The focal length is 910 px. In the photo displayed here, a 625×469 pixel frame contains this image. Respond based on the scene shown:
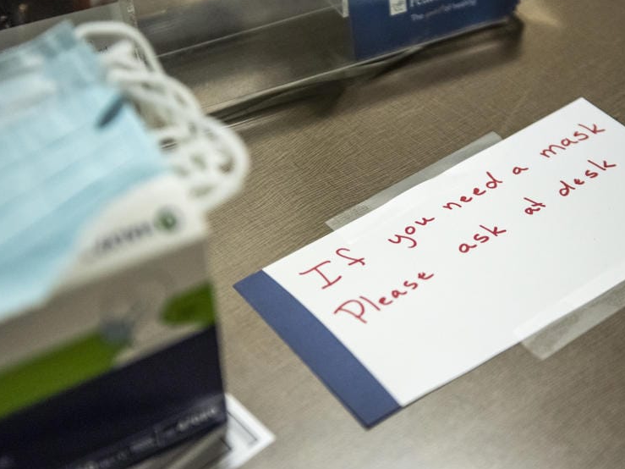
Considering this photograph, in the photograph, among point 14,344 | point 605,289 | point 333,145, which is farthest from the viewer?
point 333,145

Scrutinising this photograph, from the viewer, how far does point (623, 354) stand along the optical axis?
53cm

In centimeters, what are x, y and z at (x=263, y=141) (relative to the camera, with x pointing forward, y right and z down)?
(68, -4, -7)

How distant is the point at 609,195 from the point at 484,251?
105mm

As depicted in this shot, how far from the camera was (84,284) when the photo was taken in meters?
0.37

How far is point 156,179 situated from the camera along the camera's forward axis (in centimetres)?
38

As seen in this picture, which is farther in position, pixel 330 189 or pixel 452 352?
pixel 330 189

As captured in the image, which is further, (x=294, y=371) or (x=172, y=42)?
(x=172, y=42)

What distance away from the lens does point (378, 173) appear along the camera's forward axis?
0.65 m

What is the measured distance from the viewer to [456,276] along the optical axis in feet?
1.88

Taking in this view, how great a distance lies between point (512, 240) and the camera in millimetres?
593

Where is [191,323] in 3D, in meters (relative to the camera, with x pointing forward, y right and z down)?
(0.42, -0.05, 0.04)

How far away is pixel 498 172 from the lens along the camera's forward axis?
0.64 meters

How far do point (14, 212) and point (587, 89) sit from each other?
48cm

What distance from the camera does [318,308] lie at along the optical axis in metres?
0.56

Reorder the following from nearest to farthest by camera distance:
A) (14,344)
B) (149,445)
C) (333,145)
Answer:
(14,344)
(149,445)
(333,145)

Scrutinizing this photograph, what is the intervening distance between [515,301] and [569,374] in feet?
0.19

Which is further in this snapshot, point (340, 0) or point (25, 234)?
point (340, 0)

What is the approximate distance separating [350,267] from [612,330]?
0.17m

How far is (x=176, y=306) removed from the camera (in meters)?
0.40

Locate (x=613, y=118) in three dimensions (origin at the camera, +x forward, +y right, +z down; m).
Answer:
(0.68, 0.23, -0.09)

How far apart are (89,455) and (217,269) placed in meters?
0.17

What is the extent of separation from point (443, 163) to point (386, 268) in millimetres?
114
